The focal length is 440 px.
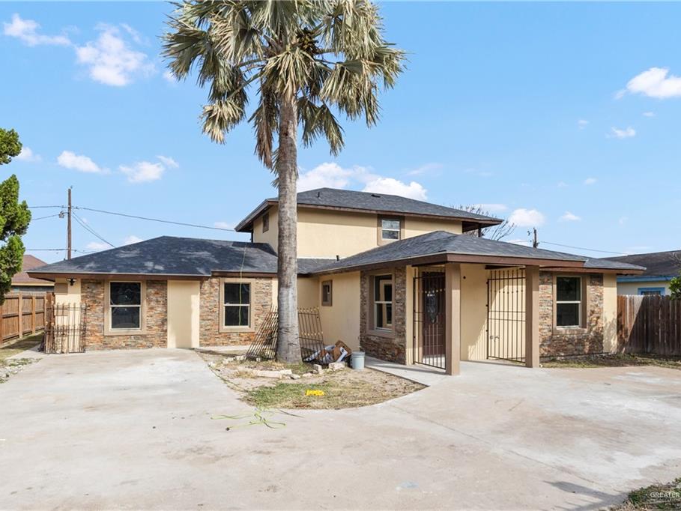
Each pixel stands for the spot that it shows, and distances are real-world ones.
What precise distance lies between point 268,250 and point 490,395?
40.3 feet

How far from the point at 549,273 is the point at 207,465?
11.0 m

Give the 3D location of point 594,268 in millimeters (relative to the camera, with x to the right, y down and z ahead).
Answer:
(7504, 390, 13152)

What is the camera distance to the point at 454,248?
9.52 m

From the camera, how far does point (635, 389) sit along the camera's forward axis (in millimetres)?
8715

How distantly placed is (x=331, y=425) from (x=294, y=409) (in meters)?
1.11

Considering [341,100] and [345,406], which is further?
[341,100]

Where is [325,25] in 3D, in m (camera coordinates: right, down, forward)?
(-0.39, -6.00, 11.50)

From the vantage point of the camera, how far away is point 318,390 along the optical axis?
8573 mm

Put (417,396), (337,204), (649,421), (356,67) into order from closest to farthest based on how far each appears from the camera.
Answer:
(649,421), (417,396), (356,67), (337,204)

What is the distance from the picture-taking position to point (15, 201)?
9272 mm

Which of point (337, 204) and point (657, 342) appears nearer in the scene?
point (657, 342)

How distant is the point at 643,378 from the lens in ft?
32.8

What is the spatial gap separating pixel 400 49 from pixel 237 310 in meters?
10.2

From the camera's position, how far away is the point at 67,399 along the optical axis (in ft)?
25.7

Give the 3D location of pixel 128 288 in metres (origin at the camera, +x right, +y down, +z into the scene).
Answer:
(-7.16, 1.13, 14.82)

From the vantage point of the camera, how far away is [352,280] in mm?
13732

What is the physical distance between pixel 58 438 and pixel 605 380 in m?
10.2

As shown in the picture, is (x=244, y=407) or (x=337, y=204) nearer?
(x=244, y=407)

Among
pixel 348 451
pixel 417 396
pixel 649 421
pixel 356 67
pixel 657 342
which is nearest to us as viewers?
pixel 348 451

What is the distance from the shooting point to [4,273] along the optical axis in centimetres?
907

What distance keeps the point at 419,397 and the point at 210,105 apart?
9.48 metres

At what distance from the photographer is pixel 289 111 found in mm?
11883
